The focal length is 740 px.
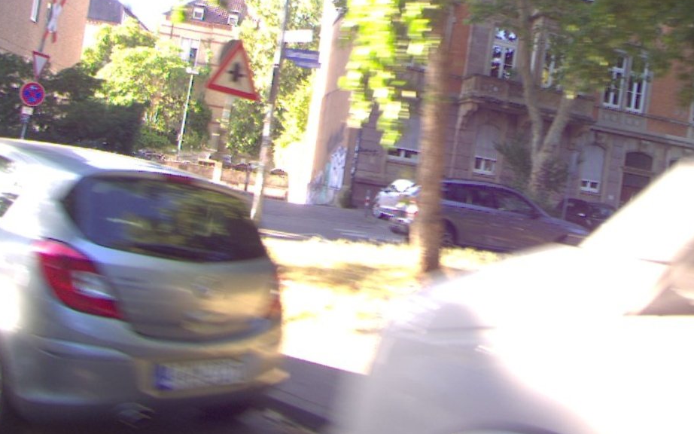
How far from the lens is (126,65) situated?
2825 inches

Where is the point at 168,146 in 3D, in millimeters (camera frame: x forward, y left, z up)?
(71210, 16385, 6445)

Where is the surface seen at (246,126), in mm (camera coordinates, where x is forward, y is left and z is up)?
(70568, 9222, 8201)

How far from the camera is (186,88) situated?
72657mm

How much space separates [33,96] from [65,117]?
1123mm

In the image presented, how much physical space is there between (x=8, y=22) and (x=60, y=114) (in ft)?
35.2

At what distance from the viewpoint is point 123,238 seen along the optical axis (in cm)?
381

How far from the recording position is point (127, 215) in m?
3.92

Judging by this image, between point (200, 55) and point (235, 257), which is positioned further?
point (200, 55)

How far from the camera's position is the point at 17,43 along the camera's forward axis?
101 feet

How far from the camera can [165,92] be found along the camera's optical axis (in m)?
71.1

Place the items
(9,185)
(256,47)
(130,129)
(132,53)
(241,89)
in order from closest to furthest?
(9,185)
(241,89)
(130,129)
(256,47)
(132,53)

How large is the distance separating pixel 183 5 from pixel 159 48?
6949 centimetres

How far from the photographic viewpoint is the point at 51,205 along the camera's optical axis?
12.5ft

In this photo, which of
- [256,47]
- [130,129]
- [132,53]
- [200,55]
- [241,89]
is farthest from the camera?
[200,55]

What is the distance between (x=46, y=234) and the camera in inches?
146

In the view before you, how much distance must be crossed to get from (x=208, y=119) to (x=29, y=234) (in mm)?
76220

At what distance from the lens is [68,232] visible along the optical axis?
3.66m

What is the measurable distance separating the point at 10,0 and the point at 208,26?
52320 mm

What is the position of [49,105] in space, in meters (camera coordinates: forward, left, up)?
(21.12, 8.03, 2.97)

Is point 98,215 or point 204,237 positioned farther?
point 204,237

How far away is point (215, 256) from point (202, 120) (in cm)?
7581

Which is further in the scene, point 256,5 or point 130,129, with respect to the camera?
point 256,5
